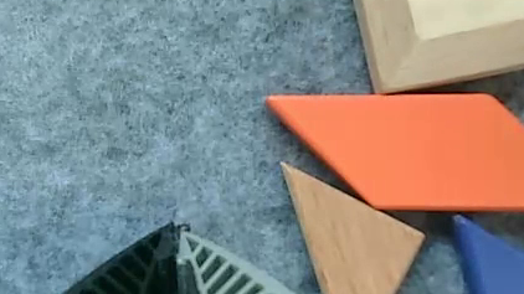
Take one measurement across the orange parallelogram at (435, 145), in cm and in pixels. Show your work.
True size ≈ 2.5 cm
Opposite edges: (435, 94), (435, 210)
Size in the image = 210 − 94 = 116 px
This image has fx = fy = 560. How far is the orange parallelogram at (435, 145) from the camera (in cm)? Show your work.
Depth = focal length × true size / size in the image = 560 × 2.5 / 116 = 12.1 cm
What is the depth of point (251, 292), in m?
0.102
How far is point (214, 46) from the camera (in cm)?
13.6
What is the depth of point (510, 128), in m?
0.118
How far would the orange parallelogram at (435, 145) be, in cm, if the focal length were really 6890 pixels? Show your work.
Depth = focal length × true size / size in the image = 6890 × 2.5 / 116 = 148.5 cm
